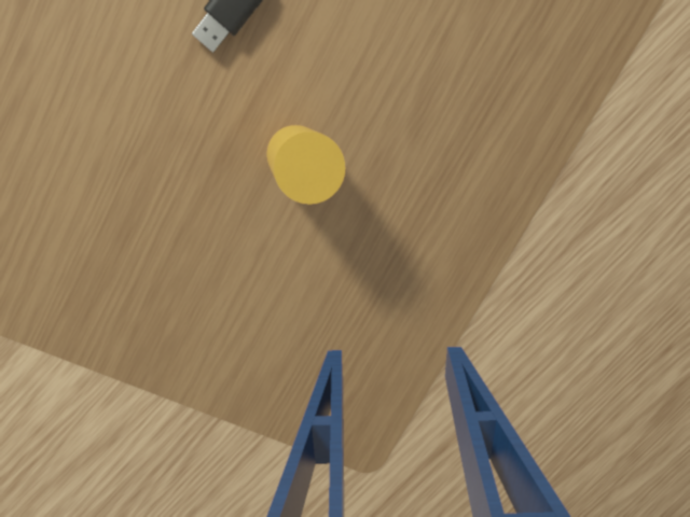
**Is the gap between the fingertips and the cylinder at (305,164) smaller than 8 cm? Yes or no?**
No

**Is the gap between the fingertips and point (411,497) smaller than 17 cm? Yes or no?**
No

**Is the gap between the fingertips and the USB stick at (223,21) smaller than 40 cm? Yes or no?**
Yes

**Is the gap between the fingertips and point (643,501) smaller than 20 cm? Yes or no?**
No

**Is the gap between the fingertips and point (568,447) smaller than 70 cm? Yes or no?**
Yes

